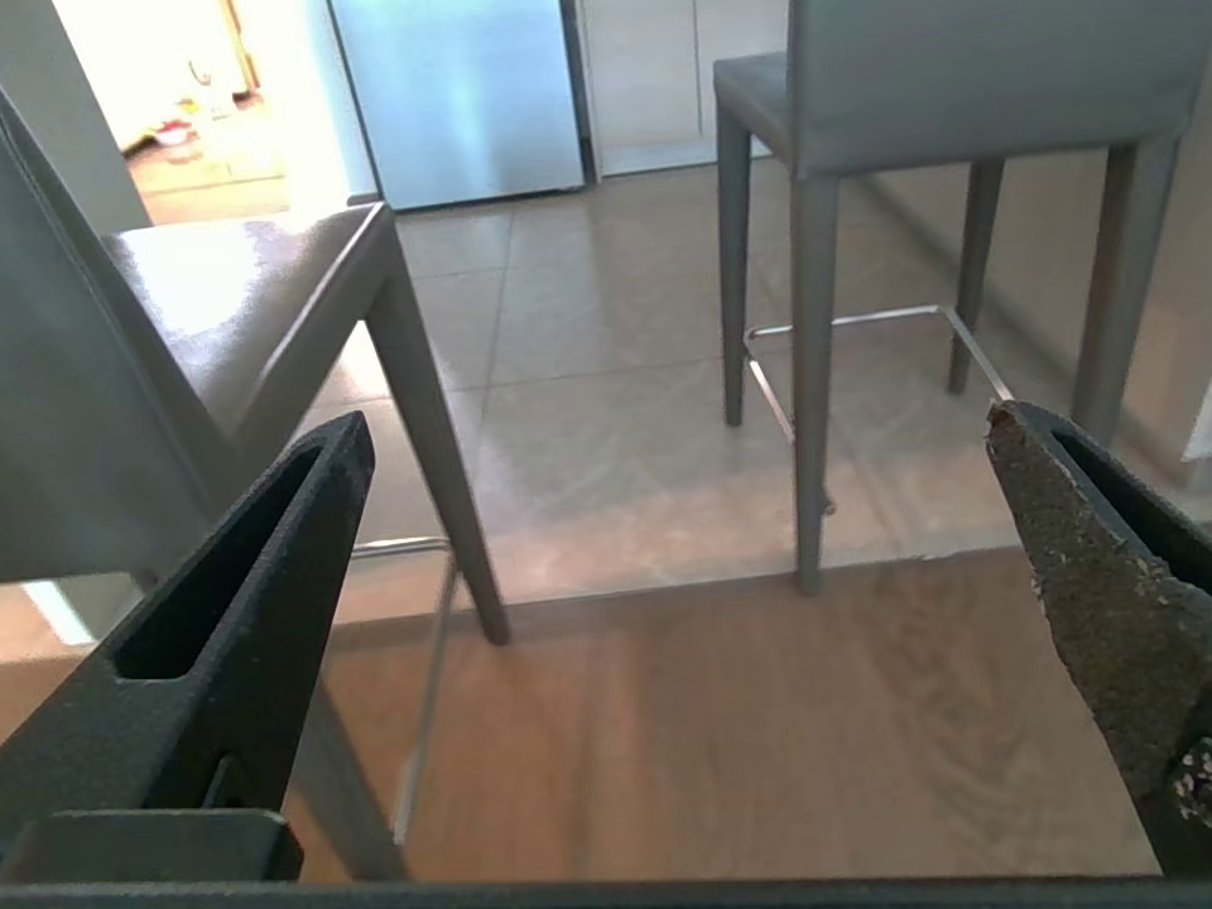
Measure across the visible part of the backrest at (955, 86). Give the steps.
Real size ≈ 36.4 cm
Edge pixels: (789, 86), (1197, 86)
Apparent size = 1197 − 789 = 408 px
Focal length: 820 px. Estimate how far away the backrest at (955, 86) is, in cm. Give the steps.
Distance = focal length × real size ÷ apparent size = 820 × 36.4 ÷ 408 = 73.2 cm
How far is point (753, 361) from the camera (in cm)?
146.5
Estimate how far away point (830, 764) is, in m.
0.854
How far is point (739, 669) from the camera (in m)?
0.964
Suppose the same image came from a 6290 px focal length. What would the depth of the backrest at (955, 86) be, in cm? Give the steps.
Distance = focal length × real size ÷ apparent size = 6290 × 36.4 ÷ 408 = 561.2 cm
